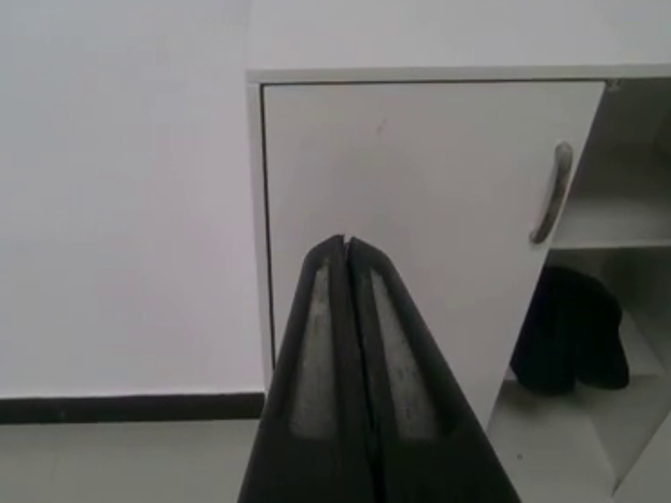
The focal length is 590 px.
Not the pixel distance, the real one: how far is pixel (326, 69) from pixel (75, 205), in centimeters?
50.4 centimeters.
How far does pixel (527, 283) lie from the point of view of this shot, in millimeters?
543 millimeters.
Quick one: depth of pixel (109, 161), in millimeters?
730 millimeters.
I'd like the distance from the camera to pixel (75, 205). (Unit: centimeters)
76.4 centimeters.
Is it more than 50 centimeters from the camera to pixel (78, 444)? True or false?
True.
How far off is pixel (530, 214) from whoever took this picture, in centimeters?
49.4 centimeters.
